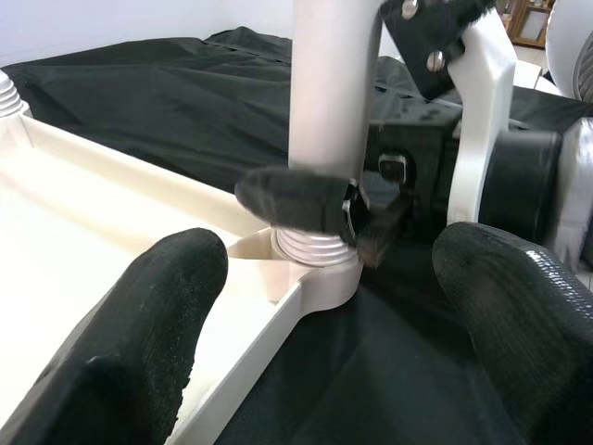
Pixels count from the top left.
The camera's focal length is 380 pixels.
the leg located at (334, 83) distance from lens: 152 mm
point (510, 325) distance from viewpoint: 69 mm
depth of point (324, 164): 167 mm
point (325, 106) camera range: 157 mm
distance the leg located at (334, 83) to point (324, 164): 34 mm
point (141, 276) range from camera: 69 mm
dist point (141, 276) to point (384, 334): 150 mm
point (214, 117) camera depth: 358 mm
